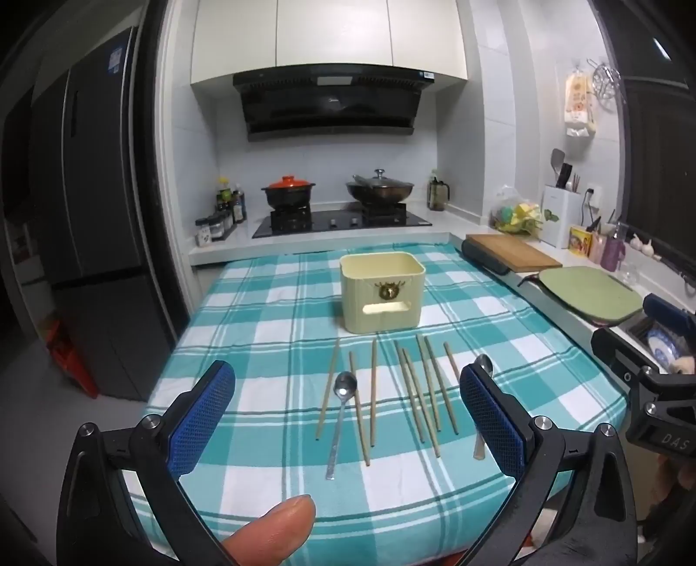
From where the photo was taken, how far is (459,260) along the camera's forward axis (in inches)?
35.27

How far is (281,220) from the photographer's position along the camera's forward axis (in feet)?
3.70

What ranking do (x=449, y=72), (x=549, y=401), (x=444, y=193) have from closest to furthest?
1. (x=549, y=401)
2. (x=449, y=72)
3. (x=444, y=193)

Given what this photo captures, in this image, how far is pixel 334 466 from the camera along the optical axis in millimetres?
284

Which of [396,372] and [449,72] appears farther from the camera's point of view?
[449,72]

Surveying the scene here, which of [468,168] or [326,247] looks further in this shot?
[468,168]

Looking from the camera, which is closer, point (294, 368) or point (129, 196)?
point (294, 368)

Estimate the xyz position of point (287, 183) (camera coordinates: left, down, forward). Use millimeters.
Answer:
(255, -464, 1102)

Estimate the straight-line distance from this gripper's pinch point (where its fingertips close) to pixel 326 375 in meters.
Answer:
0.33

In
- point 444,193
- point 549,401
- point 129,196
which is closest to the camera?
point 549,401

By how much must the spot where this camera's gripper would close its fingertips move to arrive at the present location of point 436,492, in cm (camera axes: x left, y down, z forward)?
(-10.8, 20.6, 10.5)

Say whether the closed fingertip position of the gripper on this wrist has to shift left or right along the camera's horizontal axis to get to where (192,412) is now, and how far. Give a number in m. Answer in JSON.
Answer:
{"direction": "left", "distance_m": 0.050}

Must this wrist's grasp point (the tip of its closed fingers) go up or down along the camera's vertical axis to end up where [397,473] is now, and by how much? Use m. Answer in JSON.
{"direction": "down", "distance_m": 0.191}

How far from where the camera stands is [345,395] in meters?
0.39

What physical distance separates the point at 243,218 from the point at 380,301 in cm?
110.4

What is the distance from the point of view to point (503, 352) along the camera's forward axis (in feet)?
1.48

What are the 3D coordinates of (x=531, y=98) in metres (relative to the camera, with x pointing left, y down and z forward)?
(-0.817, -0.837, 0.739)

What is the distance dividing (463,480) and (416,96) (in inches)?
57.82

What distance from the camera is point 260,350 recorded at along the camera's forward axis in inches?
19.69

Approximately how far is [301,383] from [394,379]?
0.506 ft

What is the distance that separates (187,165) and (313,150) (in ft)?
2.29

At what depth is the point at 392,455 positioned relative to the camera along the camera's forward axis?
29.4 cm

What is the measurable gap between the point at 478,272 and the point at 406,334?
1.401ft

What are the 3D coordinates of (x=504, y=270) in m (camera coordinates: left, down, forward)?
(-0.457, -0.051, 0.675)

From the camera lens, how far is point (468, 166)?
1122 millimetres

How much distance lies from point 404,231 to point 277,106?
33.26 inches

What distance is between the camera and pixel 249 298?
0.69 m
